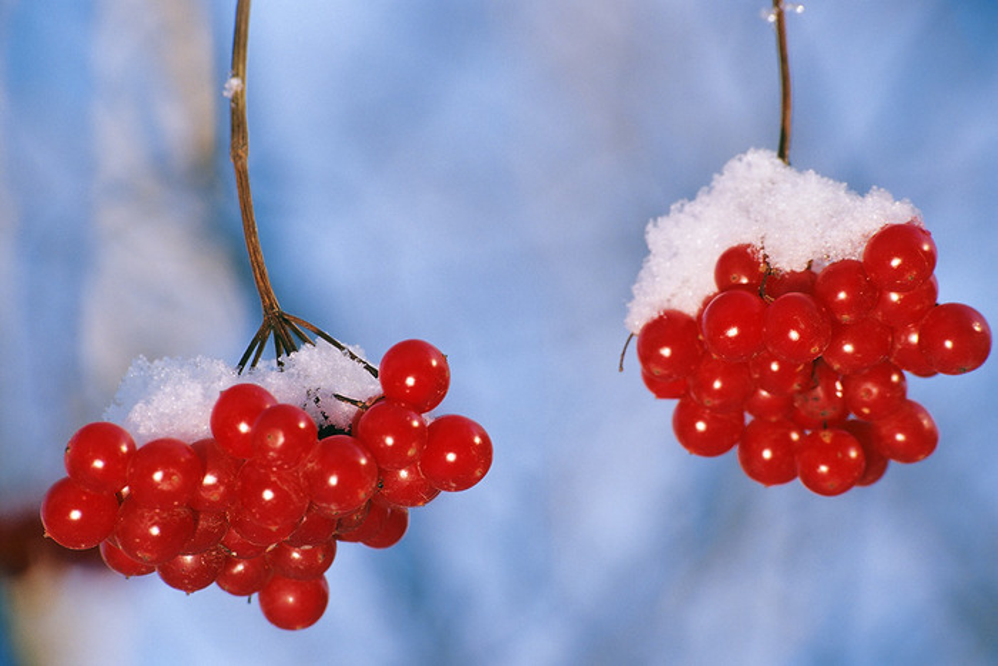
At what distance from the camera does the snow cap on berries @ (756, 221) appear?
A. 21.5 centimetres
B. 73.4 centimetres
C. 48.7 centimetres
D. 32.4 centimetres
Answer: A.
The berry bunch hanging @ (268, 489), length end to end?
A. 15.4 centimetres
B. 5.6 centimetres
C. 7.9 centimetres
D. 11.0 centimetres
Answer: B.
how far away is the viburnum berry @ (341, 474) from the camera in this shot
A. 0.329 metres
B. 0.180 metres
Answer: B.
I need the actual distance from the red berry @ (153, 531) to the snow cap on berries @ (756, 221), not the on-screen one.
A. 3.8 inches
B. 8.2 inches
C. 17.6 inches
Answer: A.
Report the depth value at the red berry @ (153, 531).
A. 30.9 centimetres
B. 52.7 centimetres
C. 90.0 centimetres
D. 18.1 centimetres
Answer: D.
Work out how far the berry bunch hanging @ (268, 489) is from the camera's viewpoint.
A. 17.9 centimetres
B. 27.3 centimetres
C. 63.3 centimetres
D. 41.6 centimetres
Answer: A.
